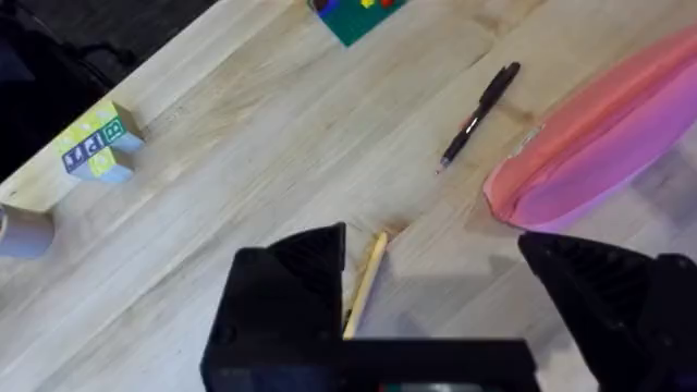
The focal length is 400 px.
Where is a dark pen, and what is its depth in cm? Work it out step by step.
Pixel: (506, 74)
Edge pixels: (437, 172), (515, 62)
Apparent size = sqrt((515 - 437)^2 + (172 - 62)^2) = 135 px
Actual size: about 14.1 cm
Depth = focal length * actual size / apparent size = 400 * 14.1 / 135 = 41.8 cm
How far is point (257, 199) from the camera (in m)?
0.444
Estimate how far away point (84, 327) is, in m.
0.450
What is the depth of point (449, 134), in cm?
41.7
